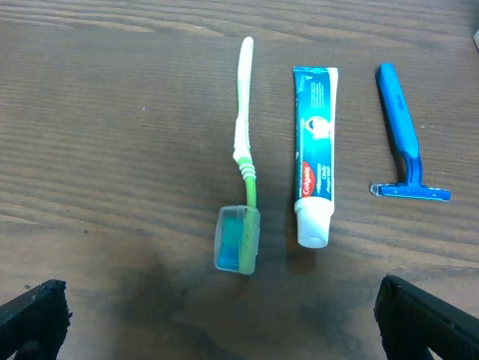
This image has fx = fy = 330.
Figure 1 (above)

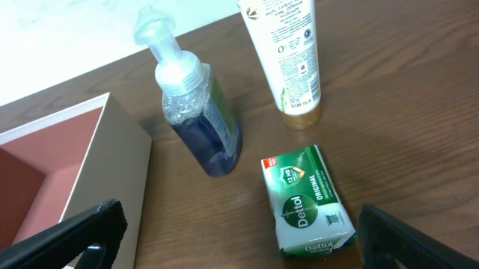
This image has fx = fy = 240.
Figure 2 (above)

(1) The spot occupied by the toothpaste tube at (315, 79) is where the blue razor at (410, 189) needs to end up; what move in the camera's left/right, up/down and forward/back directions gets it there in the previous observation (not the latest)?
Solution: 4.5 centimetres to the left, then 7.8 centimetres up, then 4.0 centimetres forward
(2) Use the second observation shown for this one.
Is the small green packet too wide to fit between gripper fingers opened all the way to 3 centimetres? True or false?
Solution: true
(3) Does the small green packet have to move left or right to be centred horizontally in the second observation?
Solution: left
